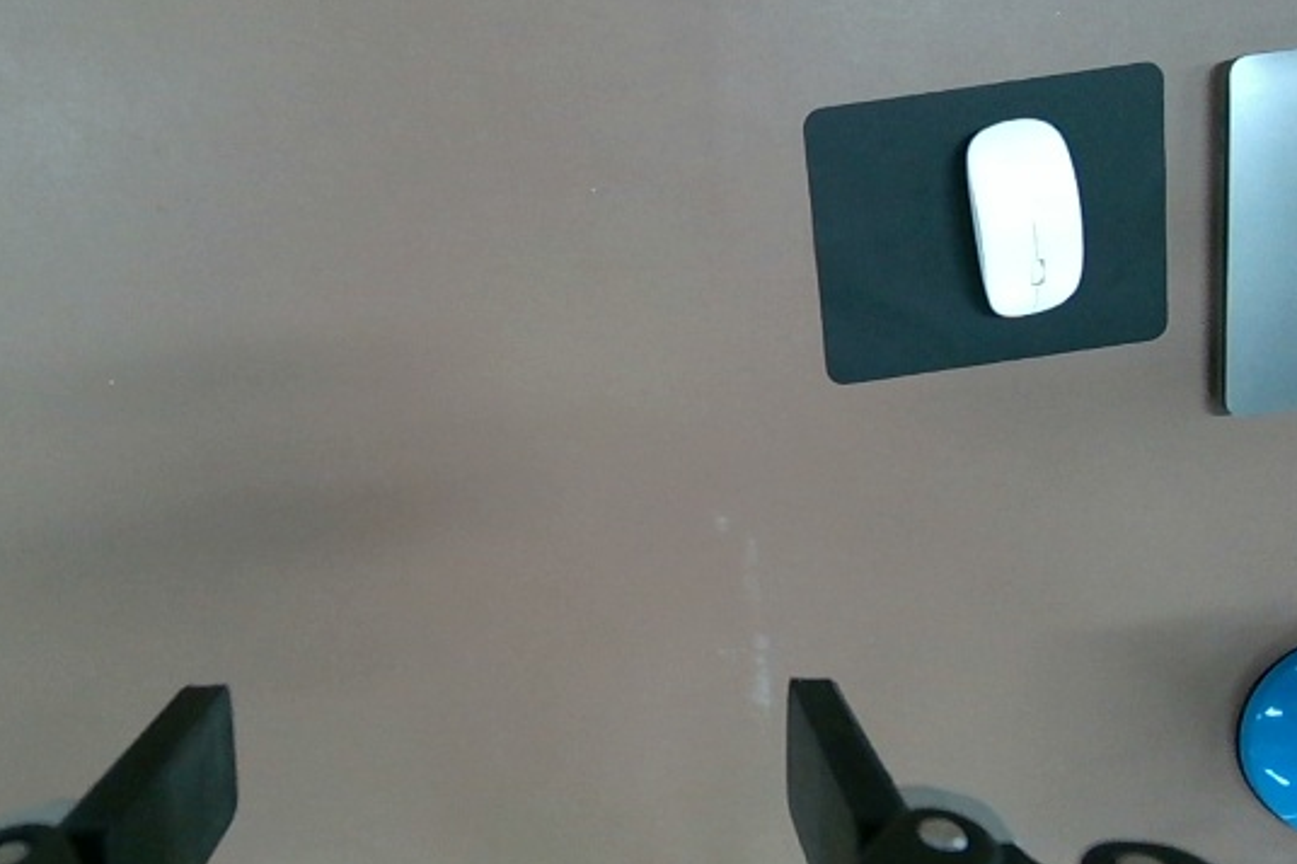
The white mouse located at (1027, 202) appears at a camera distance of 53 centimetres.
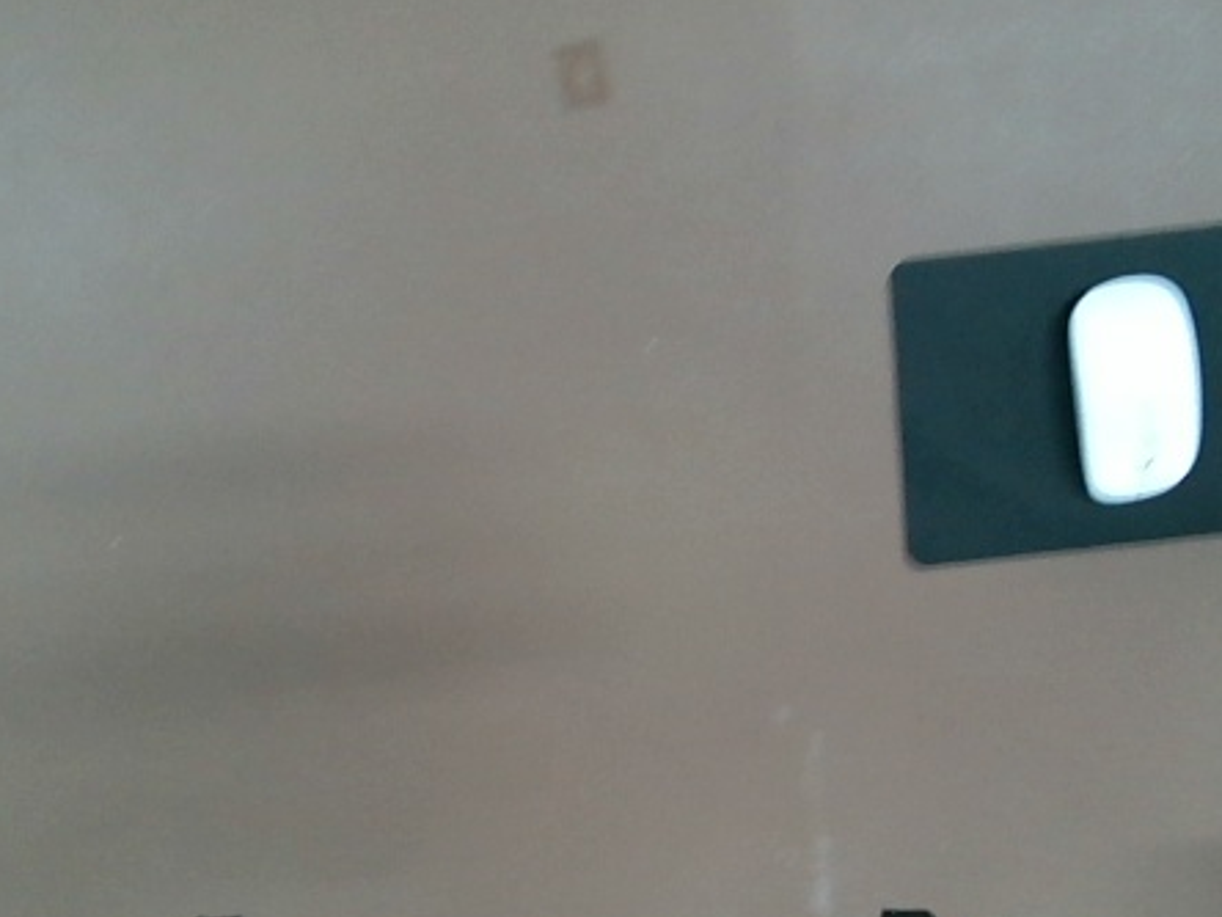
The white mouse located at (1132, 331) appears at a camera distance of 53 centimetres.
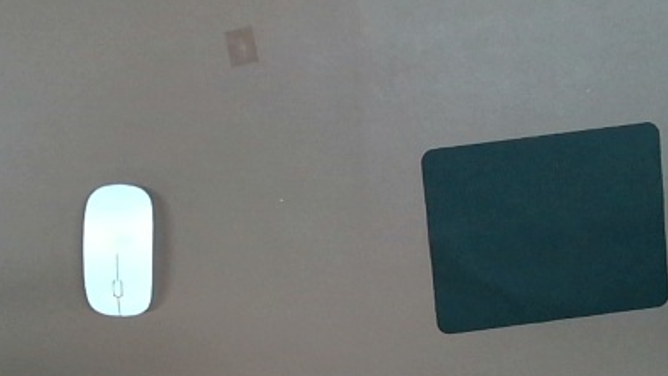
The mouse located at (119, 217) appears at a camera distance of 55 centimetres.
